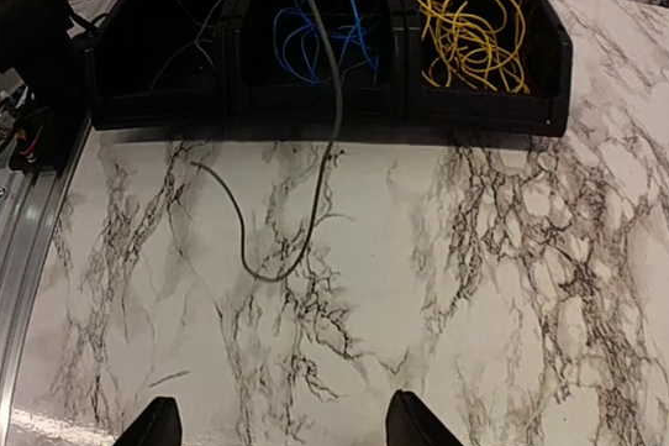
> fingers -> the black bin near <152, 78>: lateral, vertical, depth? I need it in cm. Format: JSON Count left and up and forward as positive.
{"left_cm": 12.1, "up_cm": 2.6, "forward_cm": 33.3}
